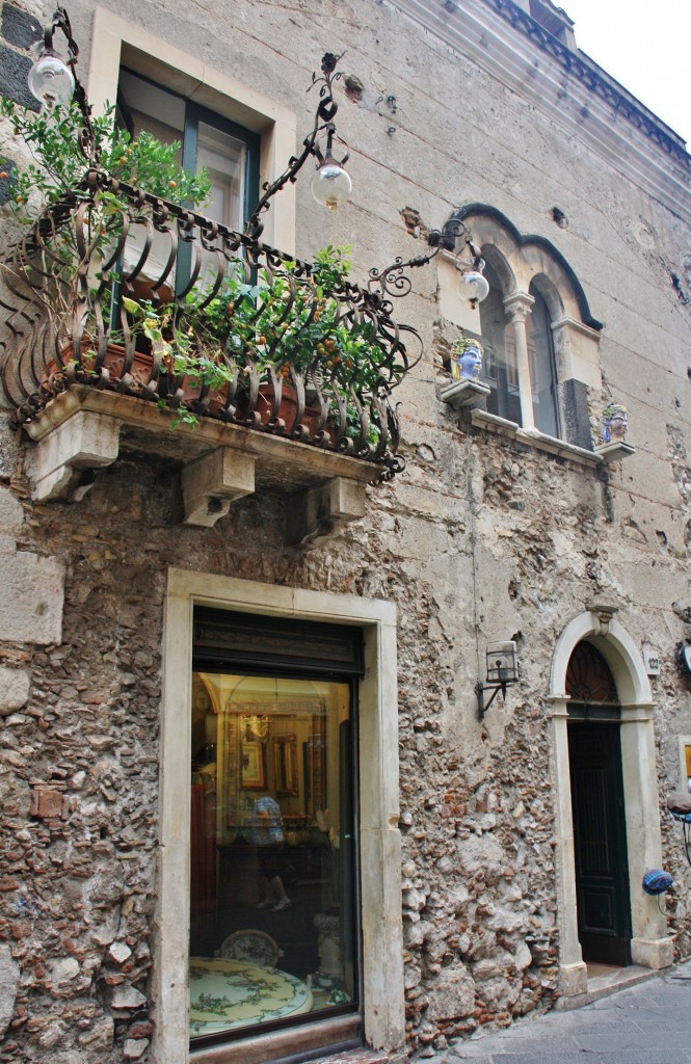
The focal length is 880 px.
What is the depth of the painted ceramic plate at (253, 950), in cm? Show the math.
Endpoints: (221, 944), (283, 955)
Real size: about 33.7 cm
Size in the image = sqrt((283 - 221)^2 + (955 - 944)^2) = 63 px
Depth = focal length * real size / size in the image = 880 * 33.7 / 63 = 470.7 cm
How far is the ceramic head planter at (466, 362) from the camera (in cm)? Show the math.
Endpoints: (466, 337), (466, 380)
Real size: about 30.7 cm
Size in the image = 380 - 337 = 43 px
Depth = focal length * real size / size in the image = 880 * 30.7 / 43 = 628.3 cm
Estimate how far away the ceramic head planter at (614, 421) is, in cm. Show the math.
Endpoints: (614, 403), (614, 442)
Real size: about 33.5 cm
Size in the image = 442 - 403 = 39 px
Depth = focal length * real size / size in the image = 880 * 33.5 / 39 = 755.9 cm
